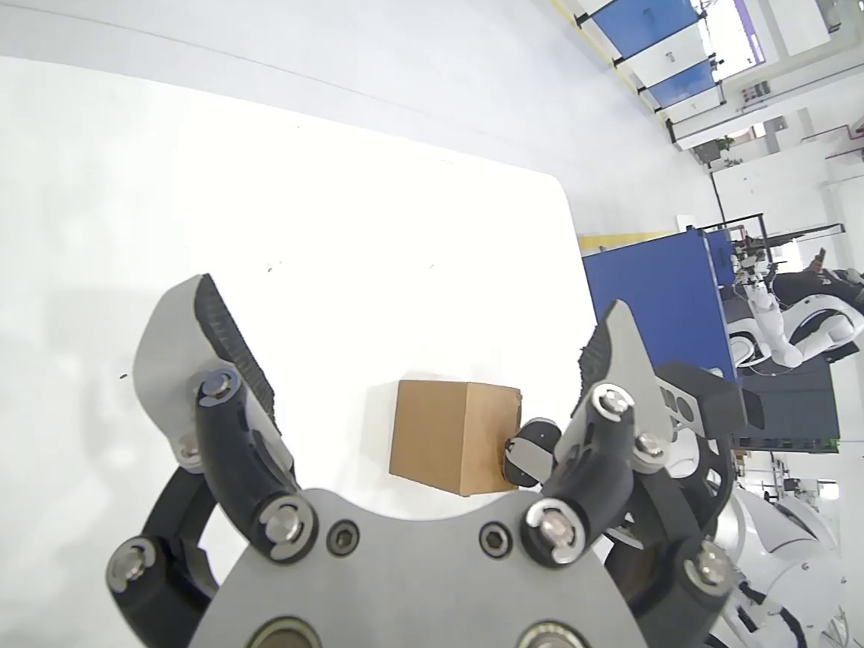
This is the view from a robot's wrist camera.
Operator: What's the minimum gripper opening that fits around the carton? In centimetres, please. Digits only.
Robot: 9.4
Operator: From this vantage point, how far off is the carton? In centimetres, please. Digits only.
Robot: 27.5
